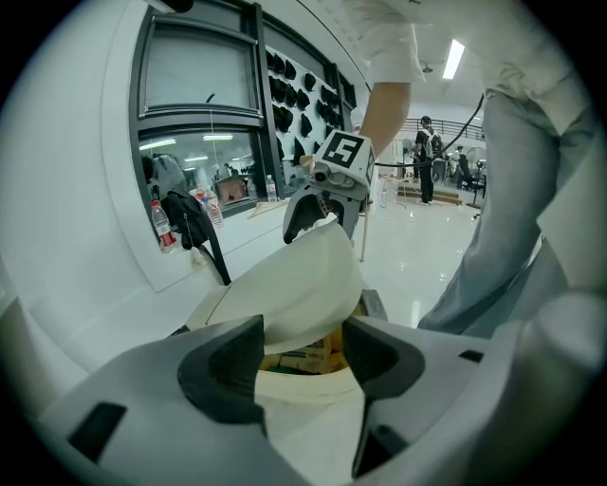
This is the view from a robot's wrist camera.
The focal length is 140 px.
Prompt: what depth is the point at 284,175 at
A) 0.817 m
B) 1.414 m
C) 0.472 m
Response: B

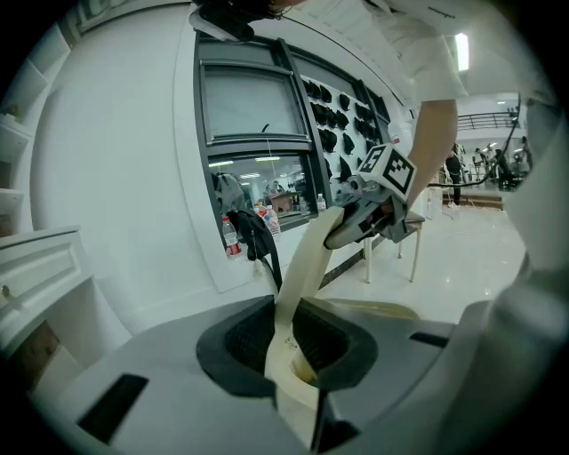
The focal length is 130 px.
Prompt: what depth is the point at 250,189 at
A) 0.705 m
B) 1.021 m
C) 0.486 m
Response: B

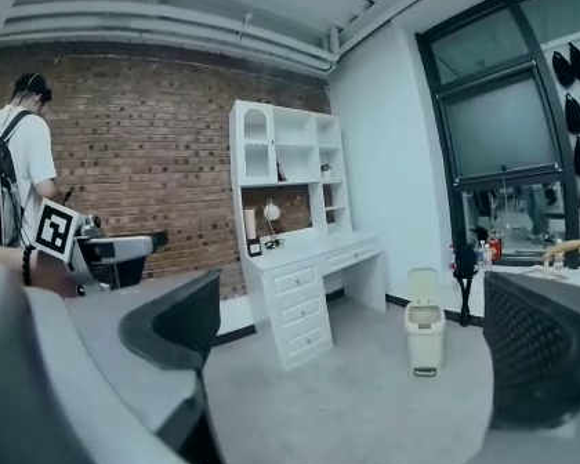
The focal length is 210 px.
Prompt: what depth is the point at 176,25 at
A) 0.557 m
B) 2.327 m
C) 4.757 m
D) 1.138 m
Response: D

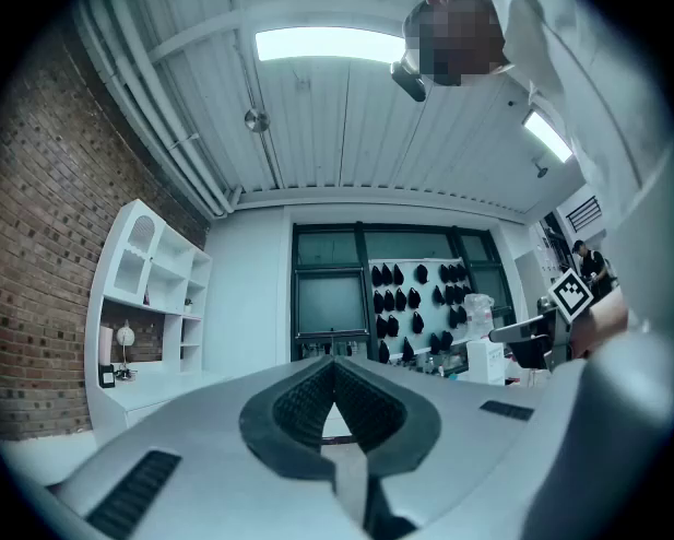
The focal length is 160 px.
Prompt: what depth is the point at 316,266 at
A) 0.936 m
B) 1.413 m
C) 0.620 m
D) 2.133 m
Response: D

